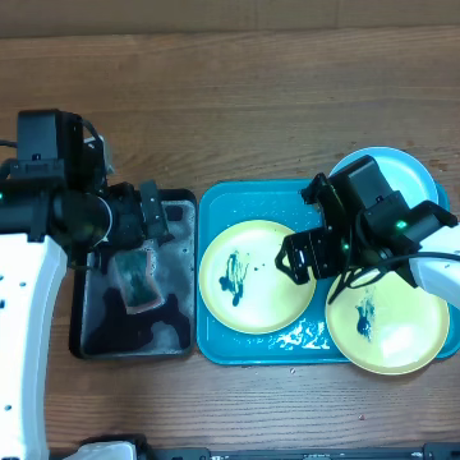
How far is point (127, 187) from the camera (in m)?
0.653
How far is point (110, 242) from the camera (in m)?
0.653
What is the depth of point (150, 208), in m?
0.669
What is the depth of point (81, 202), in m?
0.533
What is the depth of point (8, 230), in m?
0.463
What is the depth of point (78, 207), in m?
0.525
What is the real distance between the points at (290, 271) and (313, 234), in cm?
7.6
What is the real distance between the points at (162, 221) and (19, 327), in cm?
25.5
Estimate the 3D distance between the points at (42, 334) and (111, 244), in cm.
20.3
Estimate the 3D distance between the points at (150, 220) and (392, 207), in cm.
27.6
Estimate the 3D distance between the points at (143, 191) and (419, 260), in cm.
32.2
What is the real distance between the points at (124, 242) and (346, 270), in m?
0.286
